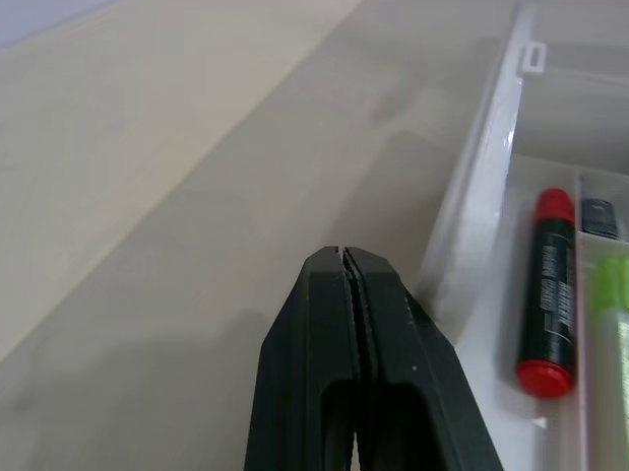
Looking at this photo, what's the depth of the point at column 398, row 120?
Approximately 0.290 m.
Looking at this photo, what's the depth of the point at column 628, row 461?
Approximately 0.122 m.
Looking at this photo, what's the depth of the point at column 170, row 171?
Approximately 0.268 m.
Looking at this photo, what's the depth of the point at column 138, row 209?
Approximately 0.241 m.
Looking at this photo, what's the depth of the point at column 9, row 329?
Approximately 0.183 m.
Looking at this photo, what's the depth of the point at column 330, row 206?
Approximately 0.230 m.
